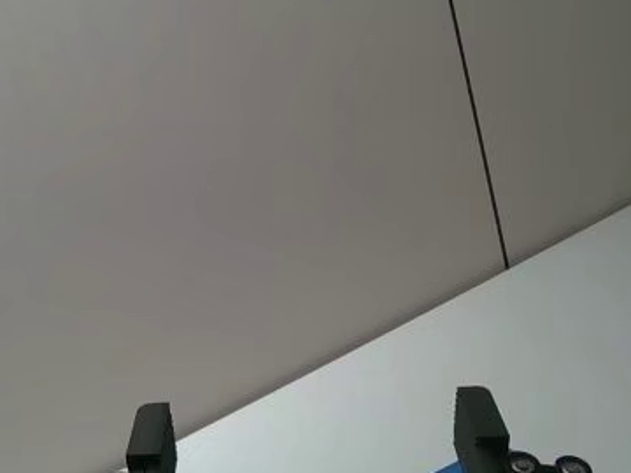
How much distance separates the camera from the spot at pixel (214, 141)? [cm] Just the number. 53.6
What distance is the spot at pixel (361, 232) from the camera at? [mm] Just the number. 614
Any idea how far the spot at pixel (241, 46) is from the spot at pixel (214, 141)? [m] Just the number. 0.077
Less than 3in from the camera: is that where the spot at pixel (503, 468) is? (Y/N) N
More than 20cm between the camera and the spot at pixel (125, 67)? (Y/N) Y
